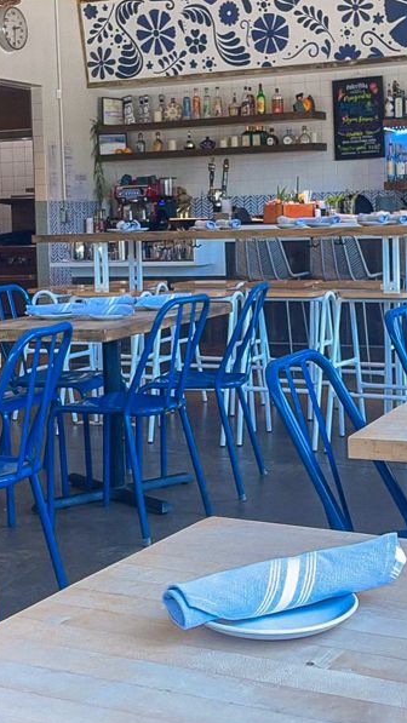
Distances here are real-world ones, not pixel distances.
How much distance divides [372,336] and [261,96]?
3341 mm

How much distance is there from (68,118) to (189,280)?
10.7 ft

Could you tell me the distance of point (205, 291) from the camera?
6.59 meters

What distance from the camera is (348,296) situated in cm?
620

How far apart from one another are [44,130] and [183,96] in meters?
1.57

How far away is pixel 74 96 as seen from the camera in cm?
1094

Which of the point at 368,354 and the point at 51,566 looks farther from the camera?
the point at 368,354

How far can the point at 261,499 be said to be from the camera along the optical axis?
189 inches

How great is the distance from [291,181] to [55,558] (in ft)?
25.0

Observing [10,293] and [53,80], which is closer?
[10,293]

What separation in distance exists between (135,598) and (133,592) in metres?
0.02

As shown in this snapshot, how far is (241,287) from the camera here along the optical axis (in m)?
6.88

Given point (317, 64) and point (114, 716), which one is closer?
point (114, 716)

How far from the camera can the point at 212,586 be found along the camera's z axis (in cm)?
120

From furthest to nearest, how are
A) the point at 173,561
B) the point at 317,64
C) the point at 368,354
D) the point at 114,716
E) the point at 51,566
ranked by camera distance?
the point at 317,64, the point at 368,354, the point at 51,566, the point at 173,561, the point at 114,716

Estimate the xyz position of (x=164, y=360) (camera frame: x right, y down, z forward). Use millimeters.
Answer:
(-246, -12, 6904)

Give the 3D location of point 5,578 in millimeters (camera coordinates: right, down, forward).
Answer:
(-668, 726, 3800)

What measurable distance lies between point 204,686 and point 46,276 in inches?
377

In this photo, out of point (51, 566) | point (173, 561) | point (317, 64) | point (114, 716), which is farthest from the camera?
point (317, 64)

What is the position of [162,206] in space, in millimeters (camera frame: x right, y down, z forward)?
(-408, -1560, 10976)

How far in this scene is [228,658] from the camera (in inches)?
44.1

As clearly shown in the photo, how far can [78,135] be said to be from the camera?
36.1 feet

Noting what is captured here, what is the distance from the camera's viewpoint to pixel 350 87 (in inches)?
406
